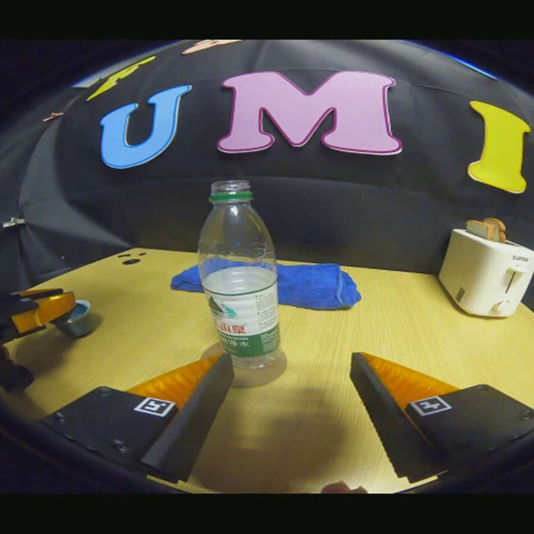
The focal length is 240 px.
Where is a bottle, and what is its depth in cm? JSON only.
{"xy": [236, 247], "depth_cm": 16.7}
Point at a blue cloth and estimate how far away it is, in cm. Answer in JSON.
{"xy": [315, 286], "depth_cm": 43.5}
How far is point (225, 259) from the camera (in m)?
0.168
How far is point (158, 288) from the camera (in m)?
0.423
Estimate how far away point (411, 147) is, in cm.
37.7
